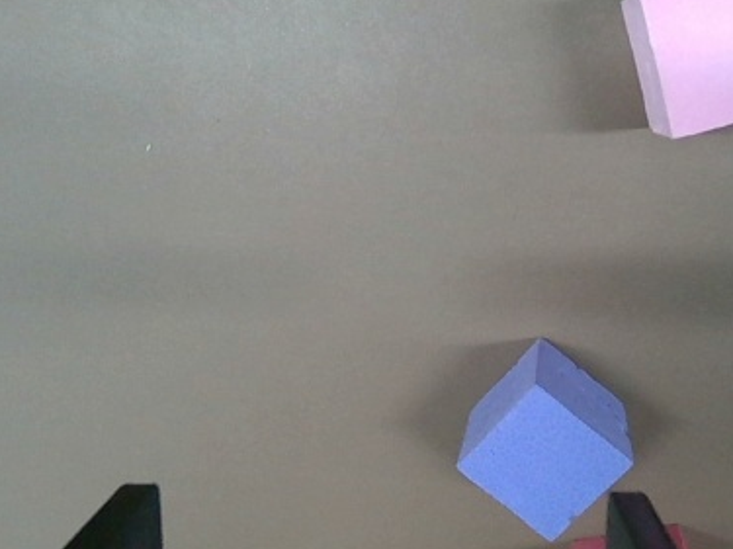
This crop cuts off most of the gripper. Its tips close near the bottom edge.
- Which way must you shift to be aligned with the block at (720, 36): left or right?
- Right
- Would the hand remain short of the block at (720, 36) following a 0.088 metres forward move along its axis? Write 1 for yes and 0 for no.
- 1
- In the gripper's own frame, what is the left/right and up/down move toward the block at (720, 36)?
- Right 0.124 metres / up 0.132 metres
